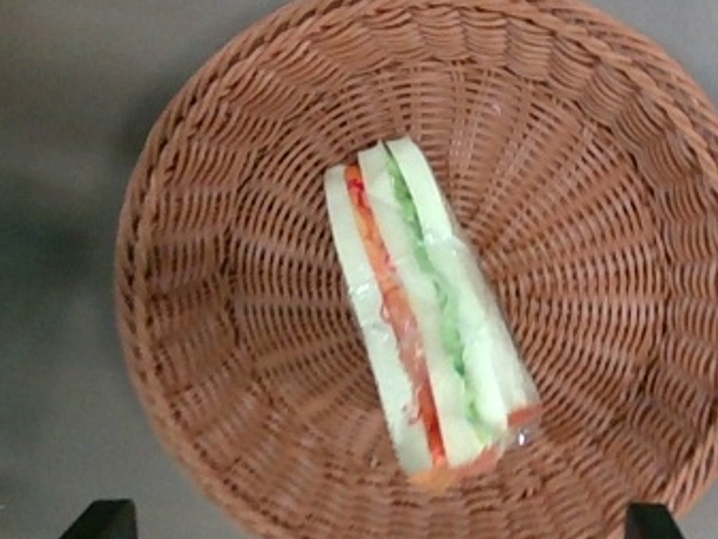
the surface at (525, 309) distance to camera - 15.5 inches
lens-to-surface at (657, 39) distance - 14.4 inches
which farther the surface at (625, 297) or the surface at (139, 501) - the surface at (139, 501)
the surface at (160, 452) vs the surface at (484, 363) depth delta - 6.4 inches
